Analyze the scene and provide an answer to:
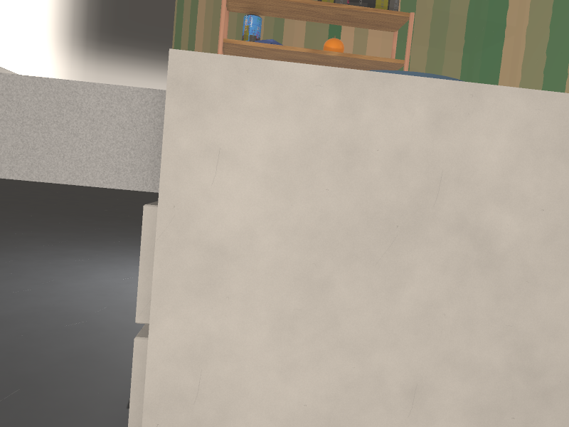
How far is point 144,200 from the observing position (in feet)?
8.592

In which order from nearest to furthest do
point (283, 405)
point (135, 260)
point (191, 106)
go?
point (191, 106) < point (283, 405) < point (135, 260)

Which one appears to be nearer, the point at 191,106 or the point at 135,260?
the point at 191,106

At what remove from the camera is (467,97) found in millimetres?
301

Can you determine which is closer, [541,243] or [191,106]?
[191,106]

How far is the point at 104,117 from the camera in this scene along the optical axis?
299mm

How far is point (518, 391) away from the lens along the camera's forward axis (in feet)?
1.051

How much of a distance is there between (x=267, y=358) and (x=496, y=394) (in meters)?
0.163

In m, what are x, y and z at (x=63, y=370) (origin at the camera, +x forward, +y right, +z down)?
(0.445, -0.216, 0.154)

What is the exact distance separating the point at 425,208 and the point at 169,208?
0.558ft

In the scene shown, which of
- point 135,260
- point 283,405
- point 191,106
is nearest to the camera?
point 191,106

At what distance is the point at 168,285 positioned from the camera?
0.300 metres

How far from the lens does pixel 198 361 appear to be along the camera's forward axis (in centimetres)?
30.5

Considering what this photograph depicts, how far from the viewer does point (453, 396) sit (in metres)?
0.318

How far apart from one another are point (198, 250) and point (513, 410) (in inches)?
9.77

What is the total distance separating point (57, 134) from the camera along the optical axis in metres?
0.299

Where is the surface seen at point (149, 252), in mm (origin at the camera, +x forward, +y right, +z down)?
(307, -91, 27)

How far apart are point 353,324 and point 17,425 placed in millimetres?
270

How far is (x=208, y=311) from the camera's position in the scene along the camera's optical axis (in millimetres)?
303

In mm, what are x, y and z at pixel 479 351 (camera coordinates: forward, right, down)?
(316, 136, 96)

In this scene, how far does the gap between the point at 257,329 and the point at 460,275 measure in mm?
143

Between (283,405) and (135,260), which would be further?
(135,260)

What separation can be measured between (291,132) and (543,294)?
208 millimetres
